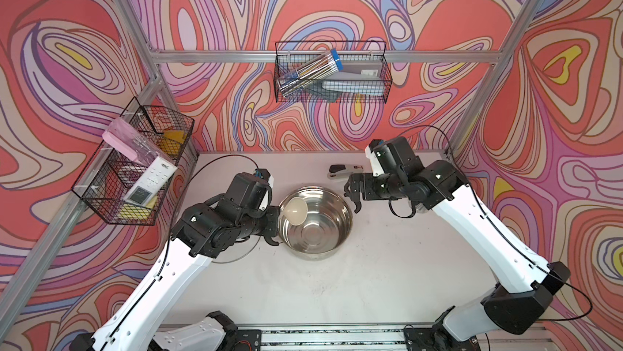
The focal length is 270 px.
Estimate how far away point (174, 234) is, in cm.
42.1
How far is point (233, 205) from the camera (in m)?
0.471
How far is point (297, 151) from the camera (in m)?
1.259
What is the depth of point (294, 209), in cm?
86.5
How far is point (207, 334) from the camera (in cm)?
58.7
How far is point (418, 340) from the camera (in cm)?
73.5
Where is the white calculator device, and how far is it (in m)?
(143, 191), 0.702 m
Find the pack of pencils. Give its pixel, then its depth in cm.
(330, 63), 79.1 cm
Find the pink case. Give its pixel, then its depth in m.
(139, 145), 0.734 m
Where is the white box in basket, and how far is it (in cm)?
(361, 77), 90.0 cm
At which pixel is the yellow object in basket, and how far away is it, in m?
(171, 142), 0.790 m
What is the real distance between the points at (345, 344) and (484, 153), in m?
0.845
